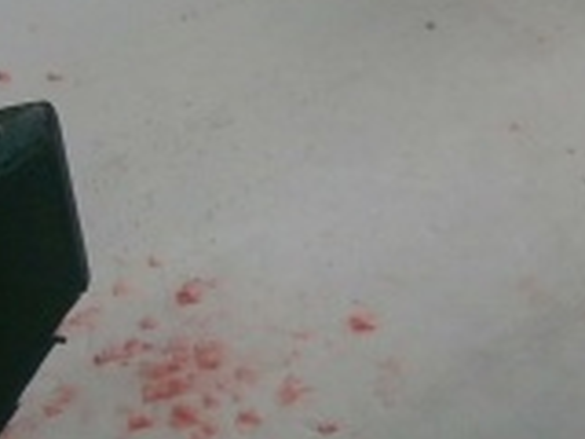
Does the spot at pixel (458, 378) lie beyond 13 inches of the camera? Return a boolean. false
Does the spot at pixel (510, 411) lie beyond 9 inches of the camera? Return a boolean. false
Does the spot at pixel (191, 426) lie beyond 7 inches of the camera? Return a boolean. false
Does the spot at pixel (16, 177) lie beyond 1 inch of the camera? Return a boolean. true
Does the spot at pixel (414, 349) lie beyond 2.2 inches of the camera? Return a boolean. true
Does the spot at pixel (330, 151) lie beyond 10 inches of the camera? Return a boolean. false
